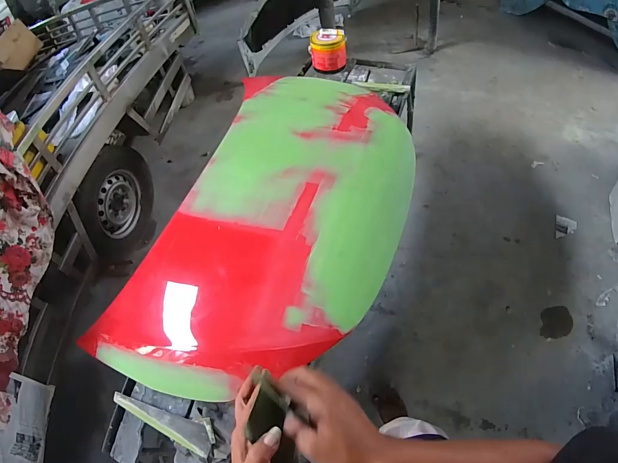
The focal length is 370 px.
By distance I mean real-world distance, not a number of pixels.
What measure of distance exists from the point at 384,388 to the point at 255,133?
113.8cm

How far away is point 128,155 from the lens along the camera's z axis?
73.02 inches

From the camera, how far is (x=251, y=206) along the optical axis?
1.03 metres

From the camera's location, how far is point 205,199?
1.09 m

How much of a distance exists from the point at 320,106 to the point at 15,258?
124.0 centimetres

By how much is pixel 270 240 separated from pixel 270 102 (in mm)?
638

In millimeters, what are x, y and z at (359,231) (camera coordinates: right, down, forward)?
(127, 0, 928)

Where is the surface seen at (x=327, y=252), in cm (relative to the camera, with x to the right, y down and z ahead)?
(4.5, 5.1, 91.1)

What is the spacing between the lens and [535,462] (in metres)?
0.32

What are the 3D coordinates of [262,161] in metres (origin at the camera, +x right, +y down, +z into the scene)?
(-0.143, -0.217, 1.124)

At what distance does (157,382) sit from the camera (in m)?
0.91

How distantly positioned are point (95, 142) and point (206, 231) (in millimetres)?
885

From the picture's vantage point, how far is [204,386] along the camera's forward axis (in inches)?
33.79

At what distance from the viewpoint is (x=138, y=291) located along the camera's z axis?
1.00 m

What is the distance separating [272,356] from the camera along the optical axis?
33.36 inches

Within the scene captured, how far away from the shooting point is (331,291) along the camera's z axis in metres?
0.87
